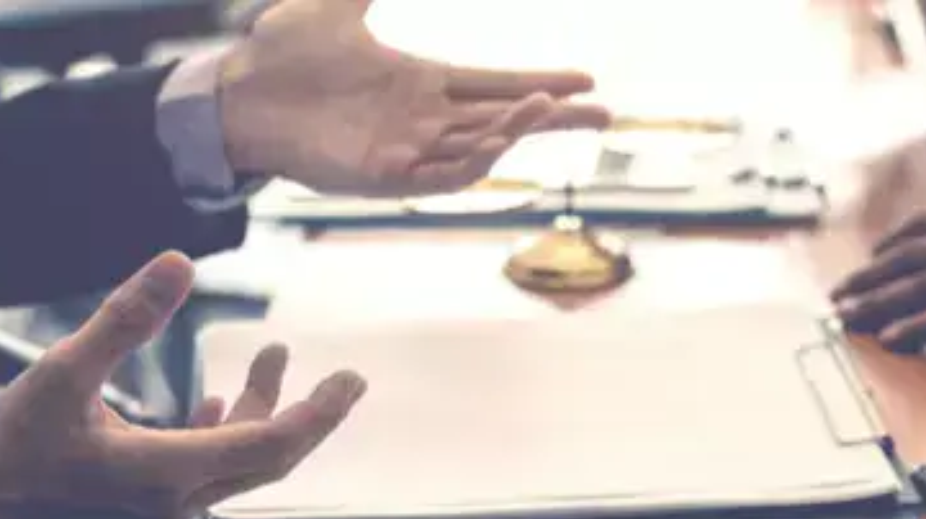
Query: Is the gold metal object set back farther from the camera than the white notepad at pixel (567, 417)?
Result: Yep
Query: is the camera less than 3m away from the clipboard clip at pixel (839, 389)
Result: Yep
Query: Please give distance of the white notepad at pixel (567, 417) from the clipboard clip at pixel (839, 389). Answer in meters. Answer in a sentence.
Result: The distance separating the white notepad at pixel (567, 417) and the clipboard clip at pixel (839, 389) is roughly 0.13m.
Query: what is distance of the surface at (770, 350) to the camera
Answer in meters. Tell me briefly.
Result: Measured from the camera, the surface at (770, 350) is 1.30m away.
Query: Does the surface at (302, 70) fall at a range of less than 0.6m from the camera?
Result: Nope
